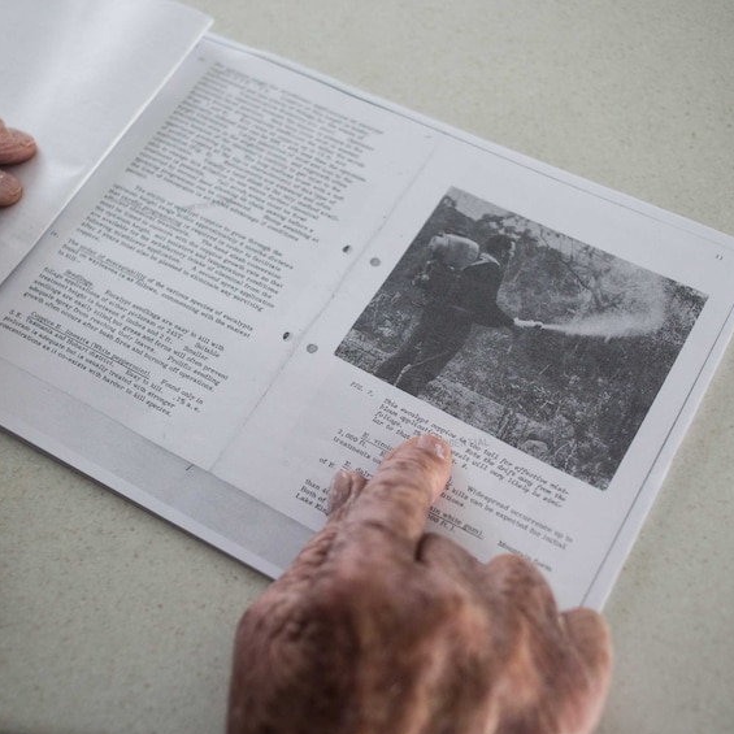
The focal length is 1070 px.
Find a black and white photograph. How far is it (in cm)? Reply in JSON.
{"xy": [525, 334], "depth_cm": 33.4}
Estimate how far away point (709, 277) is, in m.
0.34
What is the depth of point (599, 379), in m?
0.33
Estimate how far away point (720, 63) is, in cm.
38.9
